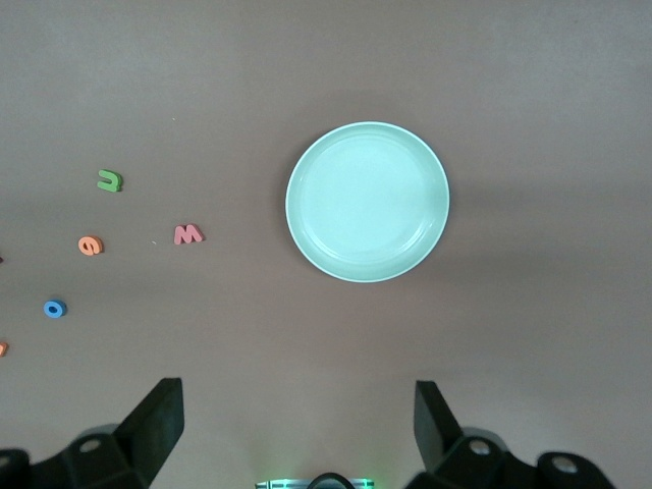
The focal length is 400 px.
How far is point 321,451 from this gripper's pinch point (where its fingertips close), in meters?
0.541

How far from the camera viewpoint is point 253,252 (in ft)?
1.709

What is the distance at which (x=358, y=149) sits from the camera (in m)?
0.472

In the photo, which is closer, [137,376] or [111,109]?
[111,109]

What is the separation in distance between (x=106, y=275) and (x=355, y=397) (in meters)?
0.396

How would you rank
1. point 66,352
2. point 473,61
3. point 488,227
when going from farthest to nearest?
point 66,352 > point 488,227 > point 473,61

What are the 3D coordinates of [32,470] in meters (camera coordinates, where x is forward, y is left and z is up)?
(0.104, 0.078, -0.059)

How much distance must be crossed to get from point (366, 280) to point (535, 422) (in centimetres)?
38.1

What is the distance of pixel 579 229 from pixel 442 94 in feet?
0.848

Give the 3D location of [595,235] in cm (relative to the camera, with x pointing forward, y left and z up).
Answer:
(52.1, -35.6, 1.4)

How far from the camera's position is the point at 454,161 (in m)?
0.487

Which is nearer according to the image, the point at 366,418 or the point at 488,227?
the point at 488,227

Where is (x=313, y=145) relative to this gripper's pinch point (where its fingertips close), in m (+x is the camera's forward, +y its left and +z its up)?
(0.287, 0.007, 0.175)

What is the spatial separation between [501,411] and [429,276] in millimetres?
265

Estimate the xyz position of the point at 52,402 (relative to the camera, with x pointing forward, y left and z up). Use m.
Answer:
(0.592, 0.419, -0.238)

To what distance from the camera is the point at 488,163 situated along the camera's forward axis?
0.488m

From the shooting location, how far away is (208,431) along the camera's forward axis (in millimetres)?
615

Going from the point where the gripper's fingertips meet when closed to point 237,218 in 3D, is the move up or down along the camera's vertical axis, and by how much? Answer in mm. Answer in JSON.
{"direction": "up", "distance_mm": 95}

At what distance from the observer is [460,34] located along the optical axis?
442mm

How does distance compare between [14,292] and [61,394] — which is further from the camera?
[61,394]

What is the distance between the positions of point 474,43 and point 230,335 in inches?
19.08

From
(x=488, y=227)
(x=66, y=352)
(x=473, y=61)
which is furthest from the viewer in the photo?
(x=66, y=352)

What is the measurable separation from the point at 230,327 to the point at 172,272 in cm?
11.0

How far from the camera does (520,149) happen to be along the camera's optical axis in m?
0.483

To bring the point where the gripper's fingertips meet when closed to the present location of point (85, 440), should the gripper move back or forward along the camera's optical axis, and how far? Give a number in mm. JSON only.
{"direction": "back", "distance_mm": 51}

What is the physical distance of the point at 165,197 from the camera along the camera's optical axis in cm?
49.5

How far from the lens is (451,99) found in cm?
46.3
